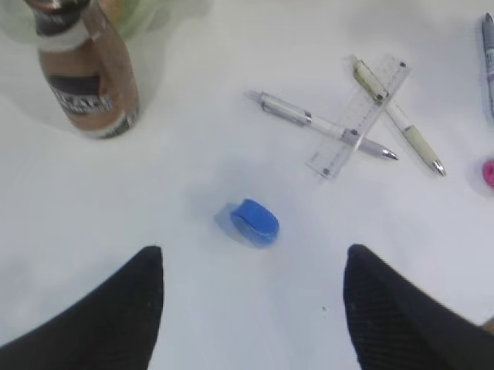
| the blue pencil sharpener @ (255,222) side-to-side offset from the fingertips (m) | right by 0.002 |
| gripper approach offset of the blue pencil sharpener @ (255,222) (m) | 0.141 |
